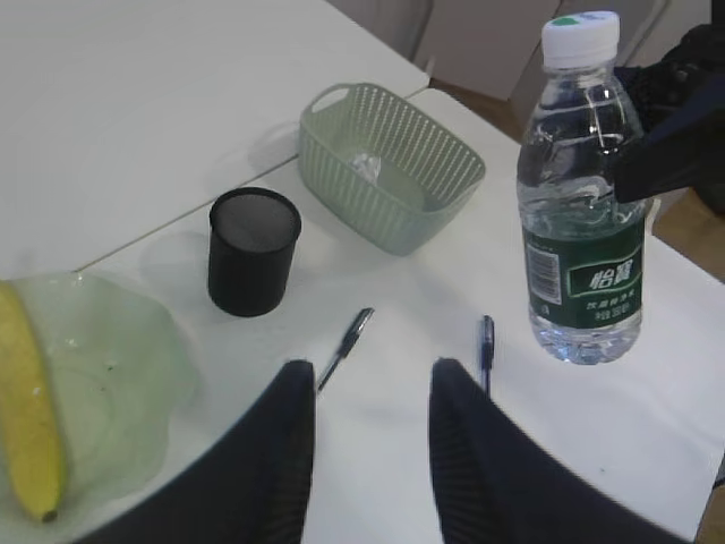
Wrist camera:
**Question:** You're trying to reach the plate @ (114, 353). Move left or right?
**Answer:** left

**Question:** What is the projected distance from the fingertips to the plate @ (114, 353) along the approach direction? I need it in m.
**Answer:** approx. 0.324 meters

